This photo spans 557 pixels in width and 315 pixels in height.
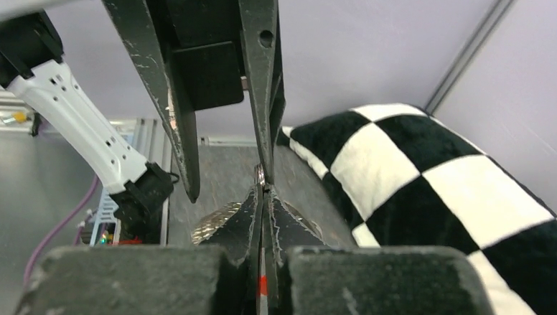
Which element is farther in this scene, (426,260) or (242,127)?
(242,127)

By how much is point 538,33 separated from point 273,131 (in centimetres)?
74.2

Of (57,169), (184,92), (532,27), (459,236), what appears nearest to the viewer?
(184,92)

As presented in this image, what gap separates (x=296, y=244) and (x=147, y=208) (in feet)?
1.433

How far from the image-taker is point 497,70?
73.5cm

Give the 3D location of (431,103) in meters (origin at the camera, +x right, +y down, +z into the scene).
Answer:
(0.441, -0.156, 0.910)

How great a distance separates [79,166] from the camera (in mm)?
629

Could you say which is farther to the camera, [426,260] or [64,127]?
[64,127]

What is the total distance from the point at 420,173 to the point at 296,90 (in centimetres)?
37.2

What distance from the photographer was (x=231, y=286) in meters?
0.045

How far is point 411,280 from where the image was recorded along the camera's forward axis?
32 millimetres

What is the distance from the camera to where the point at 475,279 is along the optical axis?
3.2 cm

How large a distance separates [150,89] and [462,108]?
0.873 m

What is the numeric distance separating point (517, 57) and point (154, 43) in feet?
2.673

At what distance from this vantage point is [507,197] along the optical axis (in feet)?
1.757

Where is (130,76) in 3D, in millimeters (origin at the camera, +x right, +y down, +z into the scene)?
(-335, -183, 685)

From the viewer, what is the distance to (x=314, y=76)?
30.76 inches

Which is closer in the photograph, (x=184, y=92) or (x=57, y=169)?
(x=184, y=92)

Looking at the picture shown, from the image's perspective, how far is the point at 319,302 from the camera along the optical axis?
30mm

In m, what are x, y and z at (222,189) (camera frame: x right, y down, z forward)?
(-0.122, 0.069, 0.677)

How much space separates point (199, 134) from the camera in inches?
32.25

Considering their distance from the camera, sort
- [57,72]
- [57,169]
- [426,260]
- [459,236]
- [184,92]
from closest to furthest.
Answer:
[426,260]
[184,92]
[57,72]
[459,236]
[57,169]

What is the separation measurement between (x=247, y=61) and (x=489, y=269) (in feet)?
1.669
